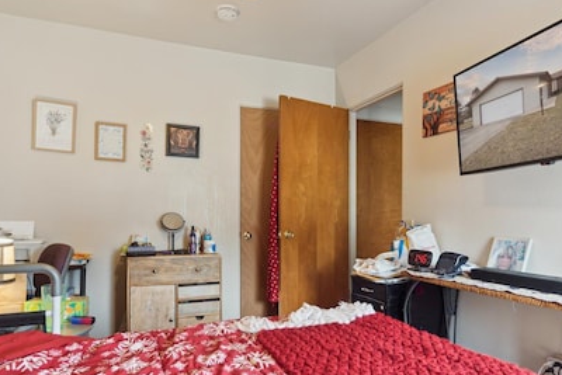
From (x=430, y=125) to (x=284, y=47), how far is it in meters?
1.57

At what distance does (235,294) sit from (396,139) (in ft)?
8.40

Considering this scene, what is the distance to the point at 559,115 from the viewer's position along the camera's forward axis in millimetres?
1609

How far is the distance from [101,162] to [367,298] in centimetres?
242

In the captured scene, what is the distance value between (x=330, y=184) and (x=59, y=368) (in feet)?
8.91

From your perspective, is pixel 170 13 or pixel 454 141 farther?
pixel 170 13

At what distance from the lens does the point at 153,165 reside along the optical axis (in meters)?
3.27

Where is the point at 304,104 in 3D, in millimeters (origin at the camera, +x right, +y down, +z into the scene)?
(216, -749, 3368)

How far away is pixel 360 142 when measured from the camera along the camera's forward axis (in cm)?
404

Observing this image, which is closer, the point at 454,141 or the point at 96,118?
the point at 454,141

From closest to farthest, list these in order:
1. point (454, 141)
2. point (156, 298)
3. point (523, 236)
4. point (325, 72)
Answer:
point (523, 236)
point (454, 141)
point (156, 298)
point (325, 72)

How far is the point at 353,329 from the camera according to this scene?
1.39 metres

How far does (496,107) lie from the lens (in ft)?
6.23

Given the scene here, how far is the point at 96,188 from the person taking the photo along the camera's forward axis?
122 inches

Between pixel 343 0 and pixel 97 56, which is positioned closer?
pixel 343 0

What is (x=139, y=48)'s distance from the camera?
328cm

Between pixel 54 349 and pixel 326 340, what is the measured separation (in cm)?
91

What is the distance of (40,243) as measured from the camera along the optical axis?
263 centimetres

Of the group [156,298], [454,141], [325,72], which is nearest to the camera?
[454,141]

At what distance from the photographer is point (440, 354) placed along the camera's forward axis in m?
1.12

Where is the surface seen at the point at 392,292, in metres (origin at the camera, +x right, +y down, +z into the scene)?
(0.69, 0.65, 2.20)

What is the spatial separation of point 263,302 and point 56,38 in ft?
9.52

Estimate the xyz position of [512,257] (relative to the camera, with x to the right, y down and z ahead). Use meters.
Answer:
(1.27, 0.39, 1.97)
